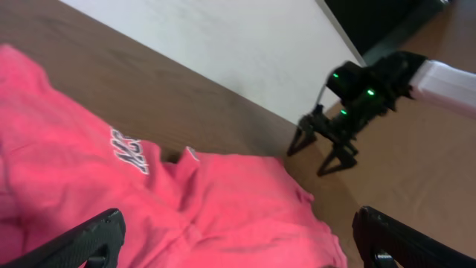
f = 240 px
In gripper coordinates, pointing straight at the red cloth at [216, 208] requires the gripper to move down.
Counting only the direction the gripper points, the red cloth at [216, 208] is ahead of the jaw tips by 21cm.
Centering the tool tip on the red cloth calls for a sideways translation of 4cm to the left.
